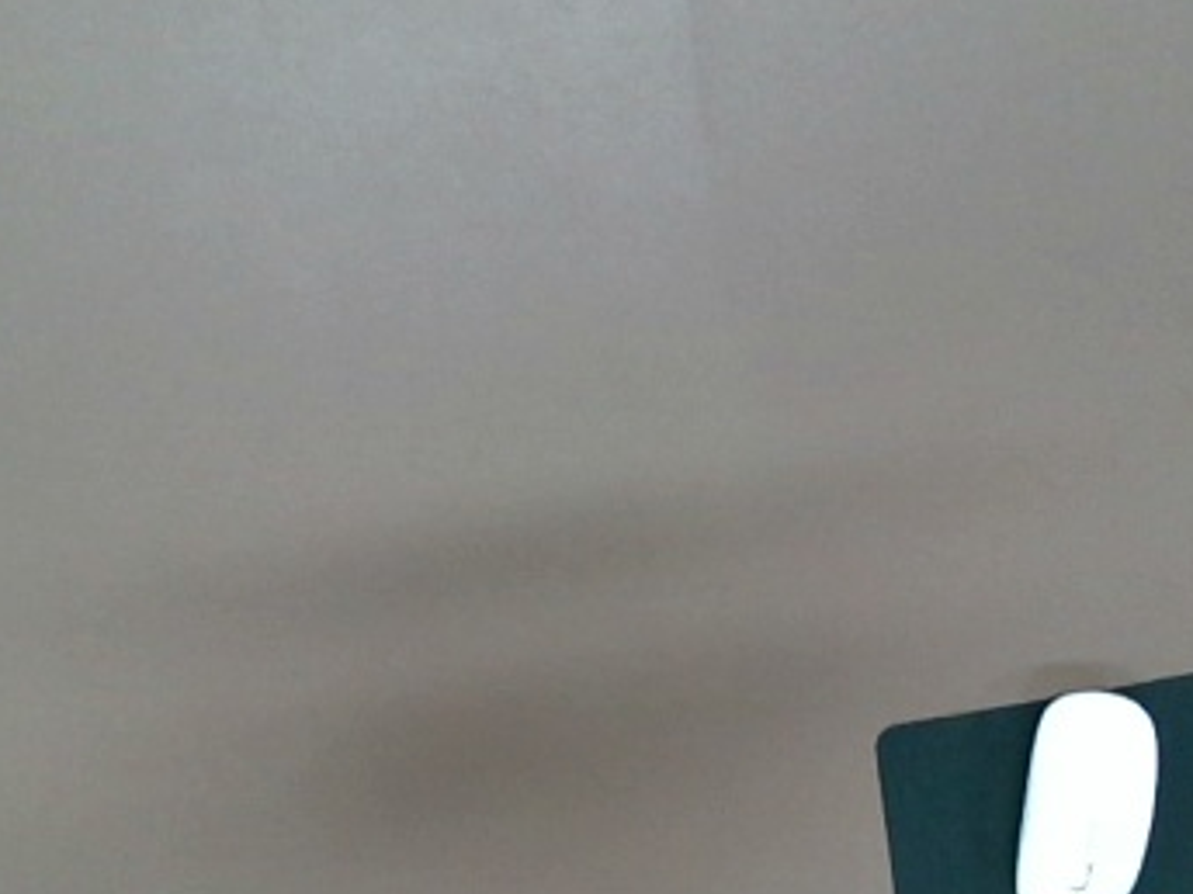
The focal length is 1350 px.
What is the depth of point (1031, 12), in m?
0.562
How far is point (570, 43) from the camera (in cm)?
56.0
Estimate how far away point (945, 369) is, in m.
0.594
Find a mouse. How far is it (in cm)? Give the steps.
Position in the image: (1087, 802)
Opposite edges: (1024, 797), (1151, 813)
Size in pixels = sqrt((1151 - 1024)^2 + (813 - 797)^2) = 128 px
Actual size: about 6.1 cm
Distance = focal length * actual size / size in pixels = 1350 * 6.1 / 128 = 64.3 cm
